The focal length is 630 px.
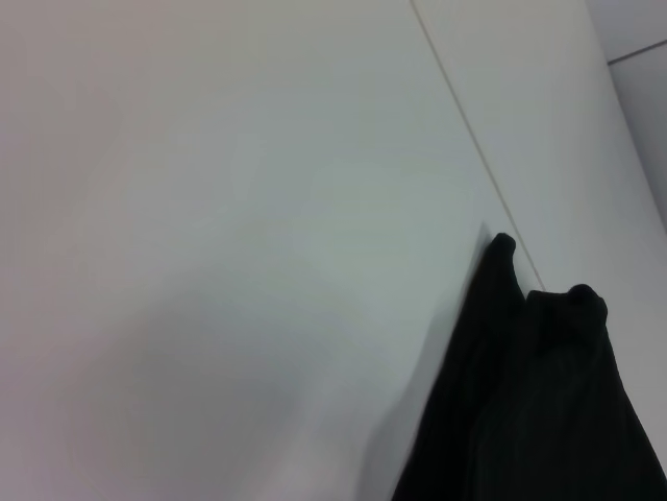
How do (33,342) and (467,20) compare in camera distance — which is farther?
(467,20)

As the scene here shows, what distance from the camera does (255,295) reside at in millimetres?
179

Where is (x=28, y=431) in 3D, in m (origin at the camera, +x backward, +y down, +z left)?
(-0.119, 0.033, 0.055)

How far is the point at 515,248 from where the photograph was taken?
1.218 ft

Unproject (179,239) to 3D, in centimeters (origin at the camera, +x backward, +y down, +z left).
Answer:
(-16.1, -0.4, 3.7)

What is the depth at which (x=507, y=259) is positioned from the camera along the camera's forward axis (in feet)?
1.079

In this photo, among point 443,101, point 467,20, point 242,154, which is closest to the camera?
point 242,154

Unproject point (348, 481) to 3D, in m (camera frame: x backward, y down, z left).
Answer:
(-0.194, 0.069, -0.007)

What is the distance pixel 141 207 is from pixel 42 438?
5.7cm

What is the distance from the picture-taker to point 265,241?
18.9 cm

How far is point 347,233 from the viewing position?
22.7cm

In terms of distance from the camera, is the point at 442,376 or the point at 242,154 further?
the point at 442,376

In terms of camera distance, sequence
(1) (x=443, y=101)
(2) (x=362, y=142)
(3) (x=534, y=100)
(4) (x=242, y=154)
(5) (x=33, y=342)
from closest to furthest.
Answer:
(5) (x=33, y=342) < (4) (x=242, y=154) < (2) (x=362, y=142) < (1) (x=443, y=101) < (3) (x=534, y=100)

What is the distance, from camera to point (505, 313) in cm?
30.4

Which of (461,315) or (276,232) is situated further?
(461,315)

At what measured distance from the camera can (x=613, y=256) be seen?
585 millimetres

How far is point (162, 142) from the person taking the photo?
0.539ft

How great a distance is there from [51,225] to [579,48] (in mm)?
707

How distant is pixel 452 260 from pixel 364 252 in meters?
0.077

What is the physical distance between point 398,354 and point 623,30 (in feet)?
2.474

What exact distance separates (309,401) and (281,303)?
0.030 m

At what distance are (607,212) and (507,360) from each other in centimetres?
39.3

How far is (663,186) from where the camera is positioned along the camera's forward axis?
0.916m
